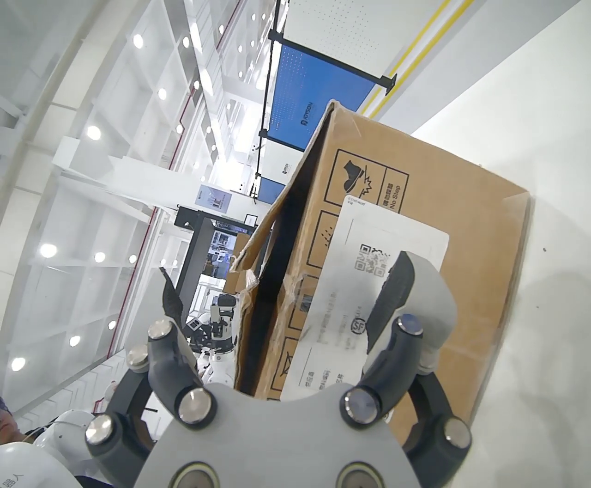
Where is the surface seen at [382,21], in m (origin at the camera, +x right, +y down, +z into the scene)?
(0.677, -1.701, 1.462)

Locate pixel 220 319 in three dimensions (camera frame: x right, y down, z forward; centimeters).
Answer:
(-20.6, 19.9, 65.7)

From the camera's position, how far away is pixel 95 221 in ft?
13.549

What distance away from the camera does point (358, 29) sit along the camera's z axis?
1562mm

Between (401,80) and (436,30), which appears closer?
(436,30)

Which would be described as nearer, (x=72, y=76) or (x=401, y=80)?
(x=401, y=80)

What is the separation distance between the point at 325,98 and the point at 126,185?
327.3cm

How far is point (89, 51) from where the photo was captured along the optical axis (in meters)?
2.965

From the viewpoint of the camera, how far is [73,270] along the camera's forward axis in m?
3.924

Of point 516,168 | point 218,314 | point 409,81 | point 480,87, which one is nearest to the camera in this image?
point 516,168

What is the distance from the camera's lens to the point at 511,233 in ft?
0.526

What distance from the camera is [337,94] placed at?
216.7cm

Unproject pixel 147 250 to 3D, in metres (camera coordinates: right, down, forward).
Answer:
(-3.444, -0.014, 5.320)

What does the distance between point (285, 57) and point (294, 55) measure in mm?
87

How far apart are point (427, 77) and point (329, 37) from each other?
874mm

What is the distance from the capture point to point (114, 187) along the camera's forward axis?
135.71 inches

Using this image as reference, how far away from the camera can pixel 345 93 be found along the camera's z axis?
2.120 metres

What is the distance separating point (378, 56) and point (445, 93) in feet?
2.967

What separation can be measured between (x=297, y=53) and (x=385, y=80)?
82.3 cm

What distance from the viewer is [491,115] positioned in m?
0.198

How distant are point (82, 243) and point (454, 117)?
5512mm

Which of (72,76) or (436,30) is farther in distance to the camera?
(72,76)

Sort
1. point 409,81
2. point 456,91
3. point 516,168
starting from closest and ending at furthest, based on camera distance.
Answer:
point 516,168 → point 456,91 → point 409,81
